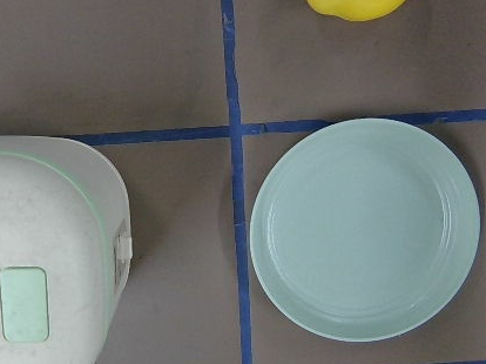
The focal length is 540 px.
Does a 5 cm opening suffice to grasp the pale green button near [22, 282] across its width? yes
